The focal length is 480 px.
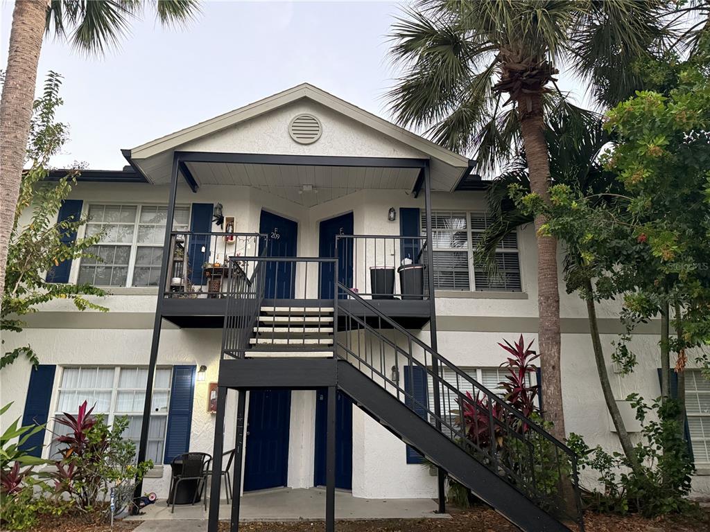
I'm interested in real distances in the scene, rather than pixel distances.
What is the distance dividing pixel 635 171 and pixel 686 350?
16.7 feet

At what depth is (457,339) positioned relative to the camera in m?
8.18

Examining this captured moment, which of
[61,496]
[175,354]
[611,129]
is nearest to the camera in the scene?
[611,129]

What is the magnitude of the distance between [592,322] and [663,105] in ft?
12.9

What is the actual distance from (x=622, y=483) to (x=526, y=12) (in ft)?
21.5

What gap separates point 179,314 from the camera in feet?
22.9

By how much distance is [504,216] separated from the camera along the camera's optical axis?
7977 millimetres

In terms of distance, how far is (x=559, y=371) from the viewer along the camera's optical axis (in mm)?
6555

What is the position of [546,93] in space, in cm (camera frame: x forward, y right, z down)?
(785, 317, -285)

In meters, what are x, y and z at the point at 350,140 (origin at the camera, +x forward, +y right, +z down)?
(7.72, -0.07, -2.03)

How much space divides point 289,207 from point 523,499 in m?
6.37

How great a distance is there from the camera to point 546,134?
7586 mm

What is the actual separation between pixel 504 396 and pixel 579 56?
5582 millimetres

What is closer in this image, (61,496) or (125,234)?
(61,496)

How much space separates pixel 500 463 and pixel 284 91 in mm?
6238

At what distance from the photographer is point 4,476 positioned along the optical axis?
627 centimetres

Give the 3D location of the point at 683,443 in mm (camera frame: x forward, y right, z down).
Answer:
(6531, 4524, 2445)

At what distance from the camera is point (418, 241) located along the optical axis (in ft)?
28.2

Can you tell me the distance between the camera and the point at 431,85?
7.68 m

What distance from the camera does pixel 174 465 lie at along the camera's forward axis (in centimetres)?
704

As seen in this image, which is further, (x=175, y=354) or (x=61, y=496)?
(x=175, y=354)

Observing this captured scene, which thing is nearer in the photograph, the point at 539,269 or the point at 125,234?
the point at 539,269

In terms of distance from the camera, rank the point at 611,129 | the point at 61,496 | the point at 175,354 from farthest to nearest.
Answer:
the point at 175,354 → the point at 61,496 → the point at 611,129
